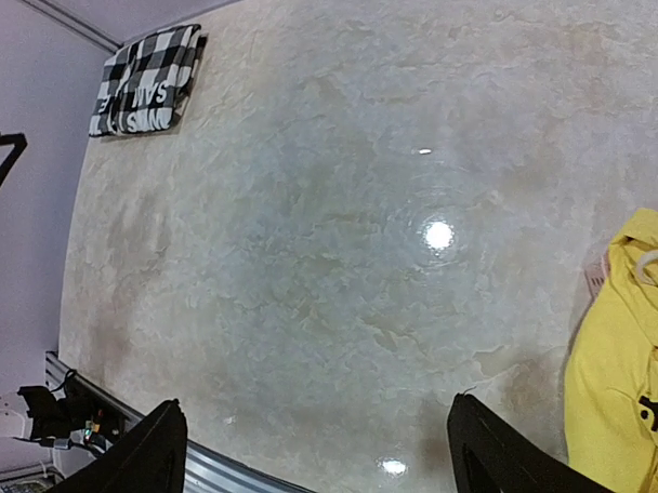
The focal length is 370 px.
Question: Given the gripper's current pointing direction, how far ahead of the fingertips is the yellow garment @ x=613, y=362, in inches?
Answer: 2.8 in from the fingertips.

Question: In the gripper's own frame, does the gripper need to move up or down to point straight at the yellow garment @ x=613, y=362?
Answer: It's down in the gripper's frame.

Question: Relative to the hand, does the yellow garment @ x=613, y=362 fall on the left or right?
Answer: Right for the yellow garment @ x=613, y=362.

